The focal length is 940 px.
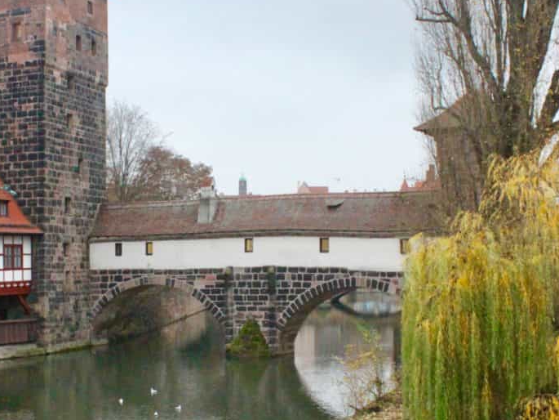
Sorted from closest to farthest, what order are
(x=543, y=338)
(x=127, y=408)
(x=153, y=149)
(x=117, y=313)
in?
(x=543, y=338)
(x=127, y=408)
(x=117, y=313)
(x=153, y=149)

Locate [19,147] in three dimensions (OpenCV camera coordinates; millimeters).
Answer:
(-7874, -1893, 28318)

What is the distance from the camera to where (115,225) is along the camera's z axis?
97.7 feet

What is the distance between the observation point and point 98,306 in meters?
29.8

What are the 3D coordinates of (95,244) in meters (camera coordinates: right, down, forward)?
(-5.86, 1.11, 29.82)

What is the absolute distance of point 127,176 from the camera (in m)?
45.2

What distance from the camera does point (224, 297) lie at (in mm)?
27805

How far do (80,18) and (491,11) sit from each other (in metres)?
15.1

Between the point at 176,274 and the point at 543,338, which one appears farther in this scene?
the point at 176,274

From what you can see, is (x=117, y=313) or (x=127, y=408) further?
(x=117, y=313)

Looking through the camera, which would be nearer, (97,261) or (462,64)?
(462,64)

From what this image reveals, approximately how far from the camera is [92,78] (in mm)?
30066

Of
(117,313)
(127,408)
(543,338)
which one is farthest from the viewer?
(117,313)

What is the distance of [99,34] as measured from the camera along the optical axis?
30.5 m

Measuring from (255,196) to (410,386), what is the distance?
1751 centimetres

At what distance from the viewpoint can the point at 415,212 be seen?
82.3 feet

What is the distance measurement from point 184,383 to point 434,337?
12.4 m

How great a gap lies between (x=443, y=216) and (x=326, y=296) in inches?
321

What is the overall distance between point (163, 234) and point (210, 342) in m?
5.33

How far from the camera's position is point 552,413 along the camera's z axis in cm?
1064

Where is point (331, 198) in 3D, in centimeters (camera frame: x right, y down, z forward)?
(149, -31, 2713)

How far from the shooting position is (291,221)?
2723 centimetres

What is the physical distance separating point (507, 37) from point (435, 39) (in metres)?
1.87
